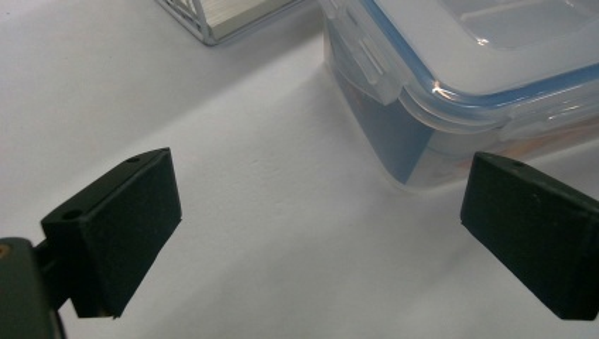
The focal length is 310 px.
### If I'm looking through this camera, how far away is the point at (245,286) in metres?
0.129 metres.

### If I'm looking through this camera, how far away is the point at (345,133) in metres?
0.169 metres.

### If I'm looking through this camera, how far away is the point at (242,189) in metres?
0.153 metres.

### If I'm looking through this camera, how far away is the point at (523,88) in metres?
0.091 metres.

### If I'm looking through this camera, how far away is the point at (266,226) in metres?
0.143 metres.

### If I'm looking through this camera, how far away is the point at (229,230) in metres?
0.142 metres.

